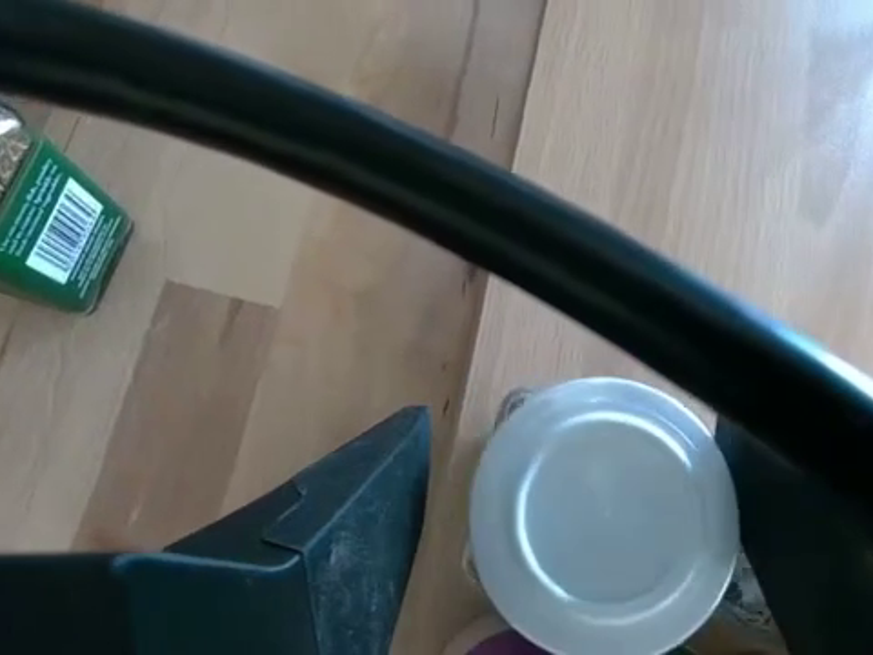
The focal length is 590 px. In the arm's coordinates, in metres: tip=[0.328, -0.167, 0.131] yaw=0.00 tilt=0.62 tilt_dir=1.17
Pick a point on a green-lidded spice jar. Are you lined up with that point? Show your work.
Green-lidded spice jar: pixel (30, 230)
Going straight down, the gripper lands at: (577, 429)
Gap right in the image ≈ -0.132 m
Gap up in the image ≈ 0.058 m
Image right, in the arm's axes = (cos(yaw), sin(yaw)) = (cos(0.00), sin(0.00)) = (1.000, 0.000)
Image up, in the arm's axes = (-sin(yaw), cos(yaw)) = (0.000, 1.000)
Move = gap right · image right + gap up · image up = -0.132 · (1.000, 0.000) + 0.058 · (0.000, 1.000) = (-0.132, 0.058) m
Target = tip + move = (0.328, -0.167) + (-0.132, 0.058) = (0.196, -0.109) m
Distance to move = √((-0.132)² + 0.058²) = 0.144 m
Lined up (within 0.02 m)? 0.144 ≥ 0.02, so no
